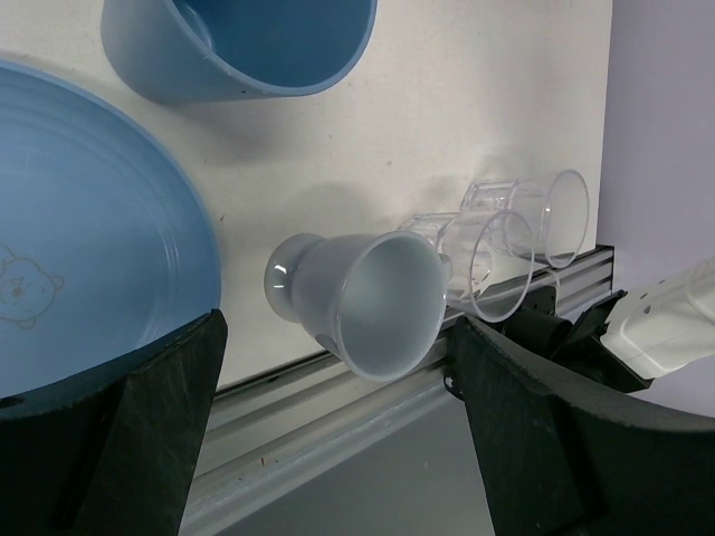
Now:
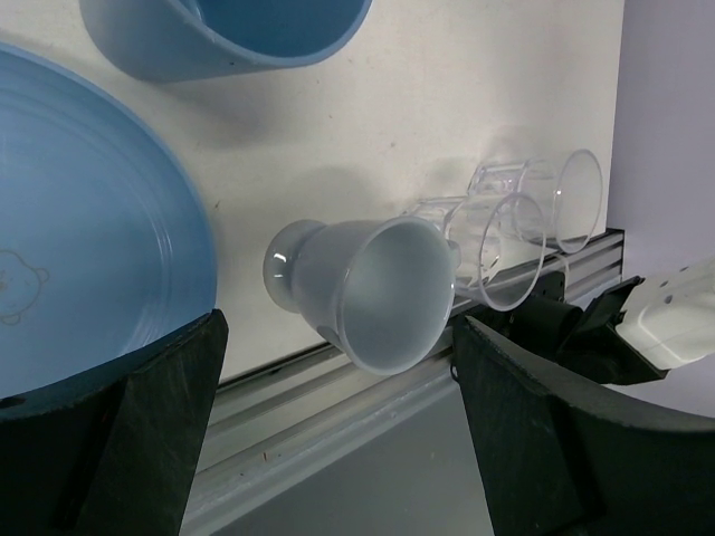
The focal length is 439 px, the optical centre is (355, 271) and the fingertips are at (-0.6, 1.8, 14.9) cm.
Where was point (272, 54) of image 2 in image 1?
[279, 84]
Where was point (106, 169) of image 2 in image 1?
[119, 182]
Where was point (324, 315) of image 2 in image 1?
[322, 324]
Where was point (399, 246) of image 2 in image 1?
[394, 258]
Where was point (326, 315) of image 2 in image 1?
[325, 324]
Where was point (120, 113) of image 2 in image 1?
[134, 131]
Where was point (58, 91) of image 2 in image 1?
[78, 111]
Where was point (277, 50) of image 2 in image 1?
[284, 80]
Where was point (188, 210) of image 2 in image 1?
[195, 223]
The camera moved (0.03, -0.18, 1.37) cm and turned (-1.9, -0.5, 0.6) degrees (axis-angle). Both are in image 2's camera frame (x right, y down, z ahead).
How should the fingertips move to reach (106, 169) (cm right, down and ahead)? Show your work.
Same point in image 1: (119, 182)
Lens distortion: small
With the camera's turn undone = (119, 182) rotated by (1.9, 0.5, -0.6) degrees = (121, 170)
Parallax in x = 121 - 106 = 15 px
Pixels from centre = 121 - 355 = -234 px
Depth = (focal length * move right - pixels from centre * move ahead) / parallax = (439 * 0.03 - (-234) * 1.37) / 15 = (13.17 - (-320.58)) / 15 = 333.75 / 15 = 22.2 cm
Right of the camera ≈ -12.7 cm
Down from the camera ≈ -5.3 cm
Offset = (right, down, depth) - fingertips = (-12.7, -5.3, 22.2) - (-0.6, 1.8, 14.9) = (-12.1, -7.1, 7.3) cm
Would closing now pinch that exact spot? no
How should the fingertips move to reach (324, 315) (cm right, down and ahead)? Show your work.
Same point in image 1: (322, 324)
Lens distortion: small
With the camera's turn undone = (322, 324) rotated by (1.9, 0.5, -0.6) degrees = (326, 310)
Parallax in y = 310 - 315 = -5 px, too small to triangulate
Depth by eye ≈ 22.4 cm
Right of the camera = (x - centre x) * depth / focal length = (324 - 355) * 22.4 / 439 = -1.6 cm
Down from the camera = (y - centre y) * depth / focal length = (315 - 271) * 22.4 / 439 = 2.2 cm
Offset = (right, down, depth) - fingertips = (-1.6, 2.2, 22.4) - (-0.6, 1.8, 14.9) = (-1.0, 0.4, 7.5) cm
Would closing now pinch that exact spot? no
